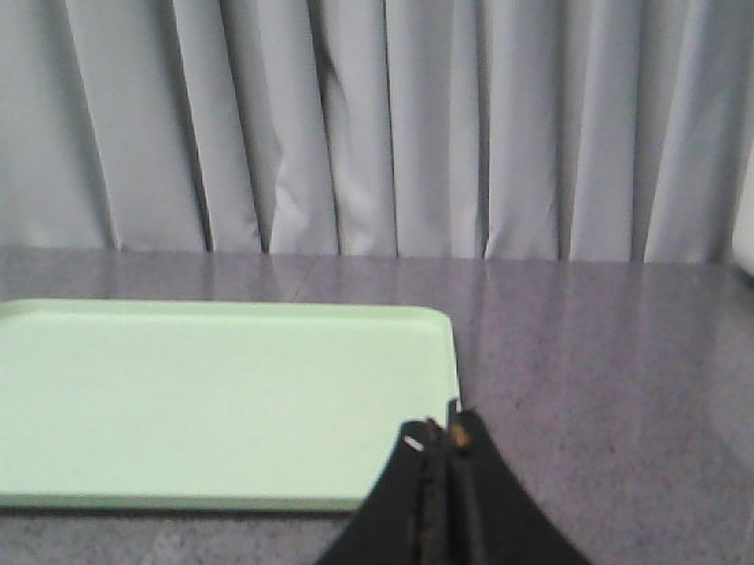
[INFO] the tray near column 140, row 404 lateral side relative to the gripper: Left.
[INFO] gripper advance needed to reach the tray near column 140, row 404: 10.5 inches.
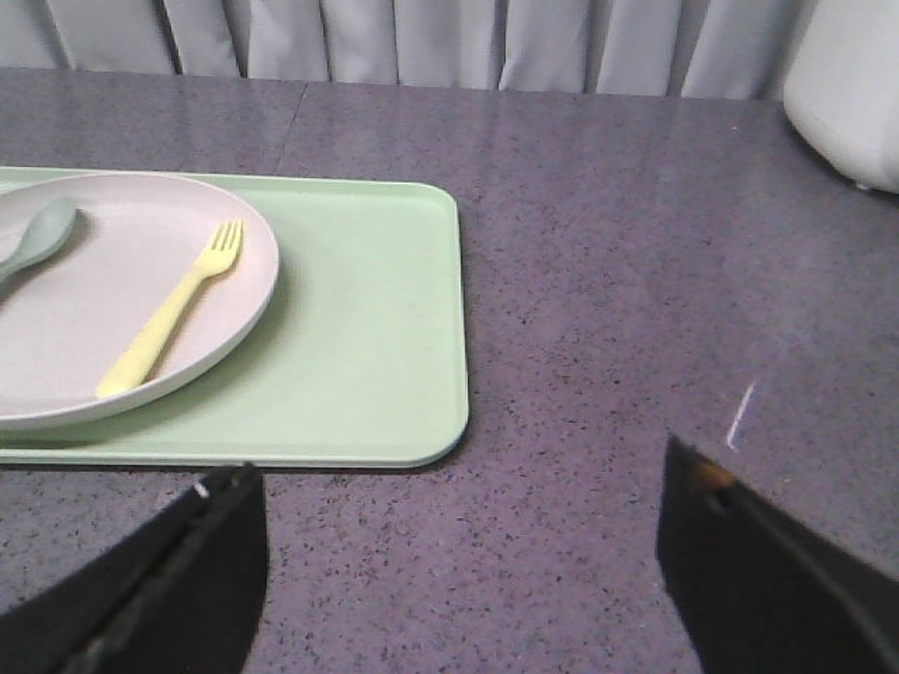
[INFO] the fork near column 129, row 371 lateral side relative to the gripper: Left.
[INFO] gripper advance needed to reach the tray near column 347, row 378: 9.8 inches.
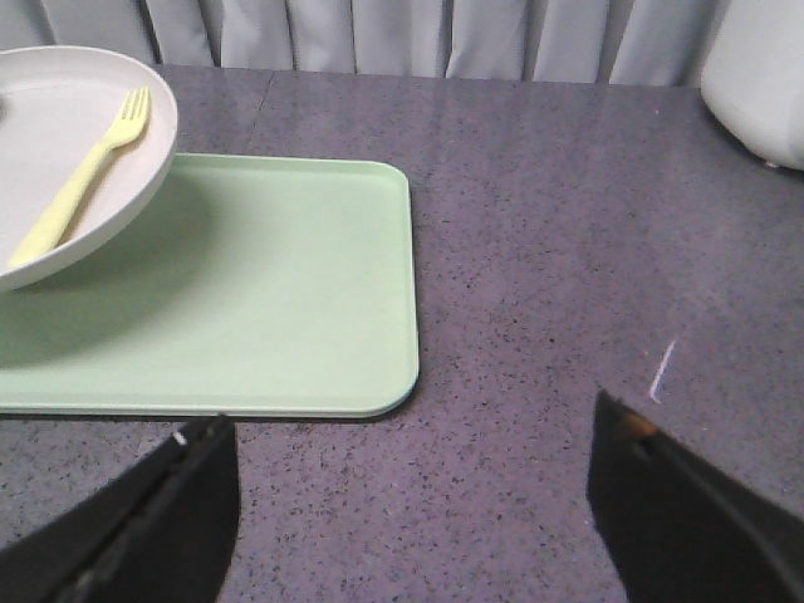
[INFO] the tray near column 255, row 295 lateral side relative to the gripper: Left.
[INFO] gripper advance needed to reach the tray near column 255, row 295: 11.0 inches.
